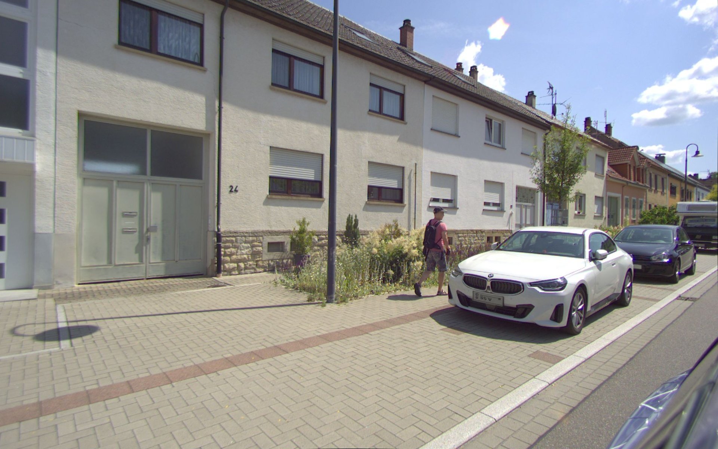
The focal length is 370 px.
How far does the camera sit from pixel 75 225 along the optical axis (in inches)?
295

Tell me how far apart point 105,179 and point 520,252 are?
846 cm

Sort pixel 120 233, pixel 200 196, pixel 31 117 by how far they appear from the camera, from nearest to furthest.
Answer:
pixel 31 117 < pixel 120 233 < pixel 200 196

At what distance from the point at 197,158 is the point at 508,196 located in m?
14.5

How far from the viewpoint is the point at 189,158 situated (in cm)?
1063

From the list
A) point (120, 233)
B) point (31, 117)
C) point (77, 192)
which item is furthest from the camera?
point (120, 233)

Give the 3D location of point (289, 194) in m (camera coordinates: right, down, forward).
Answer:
(-1.87, -0.72, 10.70)

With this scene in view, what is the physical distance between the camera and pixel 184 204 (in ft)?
29.8

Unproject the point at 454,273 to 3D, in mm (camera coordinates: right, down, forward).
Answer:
(1603, 813, 5906)

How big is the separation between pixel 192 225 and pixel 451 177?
1039cm

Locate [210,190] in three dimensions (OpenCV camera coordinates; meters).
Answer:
(-3.61, -0.72, 9.35)

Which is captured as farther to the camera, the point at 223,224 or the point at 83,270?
the point at 223,224

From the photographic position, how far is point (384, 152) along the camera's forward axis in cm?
1287

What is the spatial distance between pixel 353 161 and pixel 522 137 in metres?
11.4

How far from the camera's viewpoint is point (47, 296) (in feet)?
21.6

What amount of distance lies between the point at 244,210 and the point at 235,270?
1524 mm

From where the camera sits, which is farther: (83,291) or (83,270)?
(83,270)

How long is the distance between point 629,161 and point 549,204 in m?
14.8

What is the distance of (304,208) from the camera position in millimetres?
10873

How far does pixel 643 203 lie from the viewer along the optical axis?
109 feet

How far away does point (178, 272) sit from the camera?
8.99 m

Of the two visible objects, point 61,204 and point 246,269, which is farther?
point 246,269

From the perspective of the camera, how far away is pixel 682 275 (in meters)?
10.4
